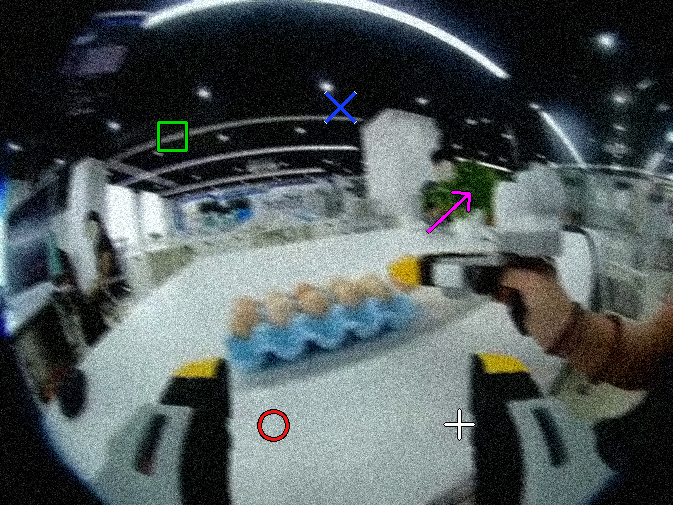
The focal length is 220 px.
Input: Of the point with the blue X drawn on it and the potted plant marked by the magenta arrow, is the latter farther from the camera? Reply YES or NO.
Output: NO
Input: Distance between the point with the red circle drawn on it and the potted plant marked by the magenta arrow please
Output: ~0.90 m
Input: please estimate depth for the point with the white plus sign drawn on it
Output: ~0.12 m
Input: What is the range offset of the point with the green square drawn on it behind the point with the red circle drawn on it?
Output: ~2.68 m
